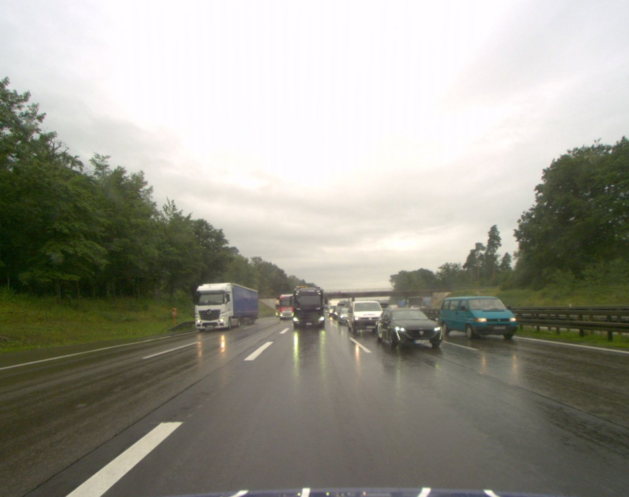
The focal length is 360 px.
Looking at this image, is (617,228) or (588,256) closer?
(617,228)

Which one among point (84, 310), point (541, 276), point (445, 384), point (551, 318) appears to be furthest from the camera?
point (541, 276)

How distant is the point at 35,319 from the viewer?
19.2 metres

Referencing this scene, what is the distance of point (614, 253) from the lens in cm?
5756

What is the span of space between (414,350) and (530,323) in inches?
308

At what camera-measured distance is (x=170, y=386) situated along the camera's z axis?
7.61 metres

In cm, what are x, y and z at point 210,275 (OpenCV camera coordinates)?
(-1883, 515, 6394)

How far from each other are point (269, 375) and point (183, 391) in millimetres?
2227

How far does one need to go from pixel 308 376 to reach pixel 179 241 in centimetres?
4225

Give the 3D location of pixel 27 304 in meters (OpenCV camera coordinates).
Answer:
(-18.89, 3.70, 22.60)

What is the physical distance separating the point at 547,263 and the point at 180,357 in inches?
3030

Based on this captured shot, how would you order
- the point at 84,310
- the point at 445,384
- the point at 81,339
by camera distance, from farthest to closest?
the point at 84,310
the point at 81,339
the point at 445,384

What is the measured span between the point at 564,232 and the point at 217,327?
206ft

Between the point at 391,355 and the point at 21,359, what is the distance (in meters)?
14.2

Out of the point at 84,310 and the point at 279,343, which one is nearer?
the point at 279,343

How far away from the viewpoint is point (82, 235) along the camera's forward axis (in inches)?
1138

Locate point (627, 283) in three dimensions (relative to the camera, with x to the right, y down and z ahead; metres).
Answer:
(38.36, 4.53, 44.35)

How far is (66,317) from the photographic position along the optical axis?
71.1 ft

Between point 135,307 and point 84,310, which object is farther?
point 135,307

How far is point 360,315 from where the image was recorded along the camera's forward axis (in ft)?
67.0

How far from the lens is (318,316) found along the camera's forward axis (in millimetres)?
27311

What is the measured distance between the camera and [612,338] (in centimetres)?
1248

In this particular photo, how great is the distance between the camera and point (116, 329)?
24.0 metres
